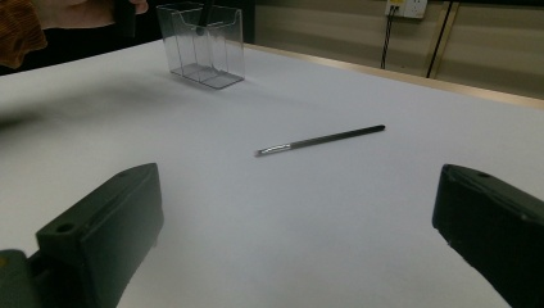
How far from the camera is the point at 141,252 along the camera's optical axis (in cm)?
7.5

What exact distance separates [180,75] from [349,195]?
346 mm

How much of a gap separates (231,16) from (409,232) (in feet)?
1.154

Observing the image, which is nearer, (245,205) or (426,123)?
(245,205)

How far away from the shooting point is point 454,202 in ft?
0.268

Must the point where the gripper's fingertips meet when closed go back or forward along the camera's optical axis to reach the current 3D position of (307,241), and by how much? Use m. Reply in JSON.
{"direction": "forward", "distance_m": 0.079}

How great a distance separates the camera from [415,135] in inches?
11.77

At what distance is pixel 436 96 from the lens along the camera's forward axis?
0.378 meters

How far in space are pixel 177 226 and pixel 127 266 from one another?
0.143 m

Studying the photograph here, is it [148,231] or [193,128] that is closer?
[148,231]

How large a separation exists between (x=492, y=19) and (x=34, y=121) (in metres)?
1.543

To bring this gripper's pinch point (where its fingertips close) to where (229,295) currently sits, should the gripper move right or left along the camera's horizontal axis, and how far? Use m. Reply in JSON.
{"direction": "left", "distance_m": 0.034}

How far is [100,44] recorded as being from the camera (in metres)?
0.859

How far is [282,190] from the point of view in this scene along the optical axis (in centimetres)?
23.3

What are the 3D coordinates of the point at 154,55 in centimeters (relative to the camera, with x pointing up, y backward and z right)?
(19.2, -54.5, -23.0)

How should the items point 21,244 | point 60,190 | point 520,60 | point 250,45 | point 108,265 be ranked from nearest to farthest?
point 108,265 → point 21,244 → point 60,190 → point 250,45 → point 520,60

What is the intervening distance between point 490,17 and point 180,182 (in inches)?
57.72

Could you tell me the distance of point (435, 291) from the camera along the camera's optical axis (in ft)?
0.527

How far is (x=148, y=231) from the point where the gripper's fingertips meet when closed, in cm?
5.8

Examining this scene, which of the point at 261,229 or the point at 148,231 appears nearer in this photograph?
the point at 148,231

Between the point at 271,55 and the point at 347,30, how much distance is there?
1.102 metres

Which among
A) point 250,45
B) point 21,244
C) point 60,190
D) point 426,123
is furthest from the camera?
point 250,45

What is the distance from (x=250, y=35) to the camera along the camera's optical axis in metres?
1.490

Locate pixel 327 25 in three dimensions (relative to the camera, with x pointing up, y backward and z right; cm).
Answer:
(69.2, -149.4, 30.2)

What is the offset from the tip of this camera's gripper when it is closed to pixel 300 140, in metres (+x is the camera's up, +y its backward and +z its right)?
(0.020, -0.182, 0.022)

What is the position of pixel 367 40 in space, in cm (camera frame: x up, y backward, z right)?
(58.3, -142.9, 49.4)

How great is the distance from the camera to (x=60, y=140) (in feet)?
0.986
